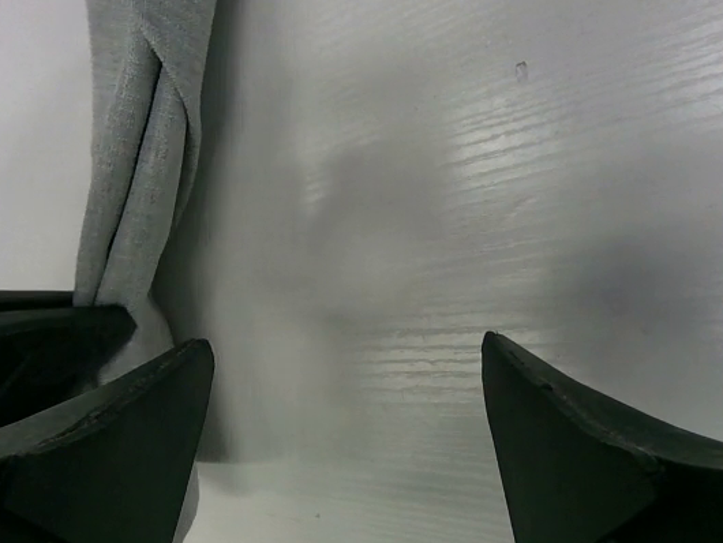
<question>Find which of the cloth located at (143, 124) and the surface at (550, 157) lies farther from the camera.
1. the surface at (550, 157)
2. the cloth located at (143, 124)</question>
<answer>2.</answer>
<question>how far away is the surface at (175, 269) from the camera in this shot
1. 15.5 centimetres
2. 25.8 centimetres</question>
<answer>2.</answer>
<question>The surface at (673, 157) — depth?
1. 45.0 centimetres
2. 80.0 centimetres
3. 25.4 centimetres
4. 14.3 centimetres</question>
<answer>4.</answer>
